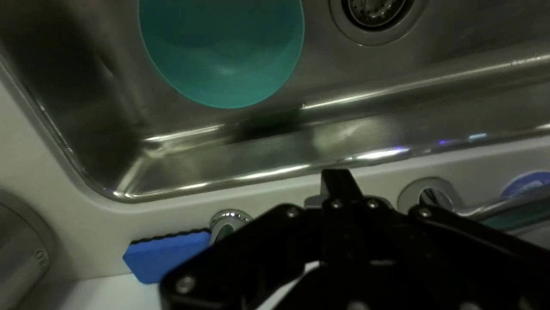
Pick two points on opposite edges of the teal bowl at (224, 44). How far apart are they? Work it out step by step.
Real size ≈ 16.8 cm
Opposite edges: (148, 54), (300, 54)
Size in the image = 300 - 148 = 152 px
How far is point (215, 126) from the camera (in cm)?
43.3
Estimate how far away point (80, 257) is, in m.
0.404
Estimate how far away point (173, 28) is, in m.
0.367
